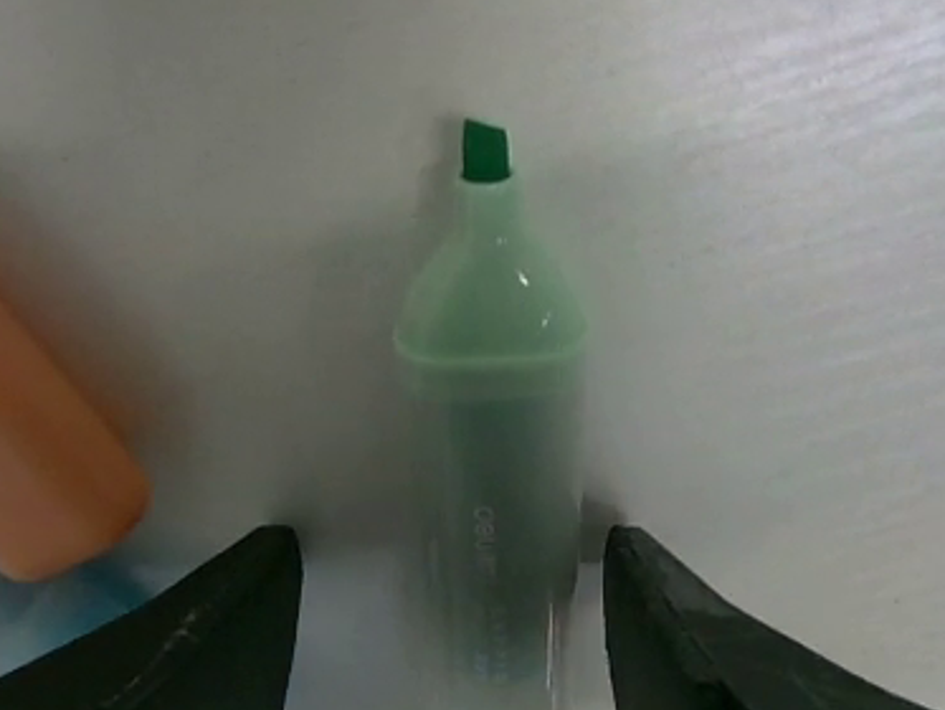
Input: Along the gripper's pointing direction, how far is the fingertip plane from the green marker at (492, 320), in millimeters? Reply in plain English.
Output: Close to 5 mm.
Input: What side-to-side motion aligns the claw with the green marker at (492, 320), in millimeters? Reply in plain English.
Output: My estimate is 7 mm to the right.
